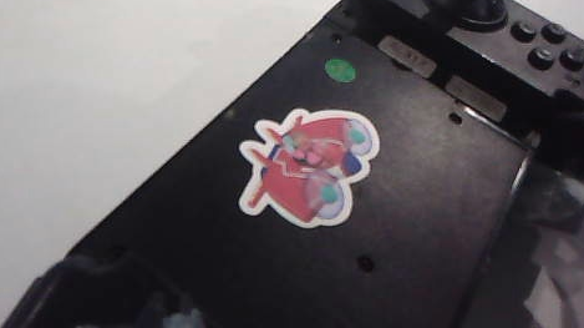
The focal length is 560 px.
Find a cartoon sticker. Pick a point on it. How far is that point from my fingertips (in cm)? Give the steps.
Where the fingertips would meet: at (168, 316), depth ~ 9.5 cm
Cartoon sticker: at (306, 167), depth ~ 15.4 cm
Forward = object depth - fingertip depth = 15.4 - 9.5 = 5.9 cm
Right of the fingertips ~ 3.2 cm
Down from the fingertips ~ -1.7 cm
Distance = sqrt(forward**2 + right**2 + down**2) = sqrt(5.9**2 + 3.2**2 + (-1.7)**2) = 6.9 cm
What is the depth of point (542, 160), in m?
0.194
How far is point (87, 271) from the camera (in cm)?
12.1
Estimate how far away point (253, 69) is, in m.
0.206
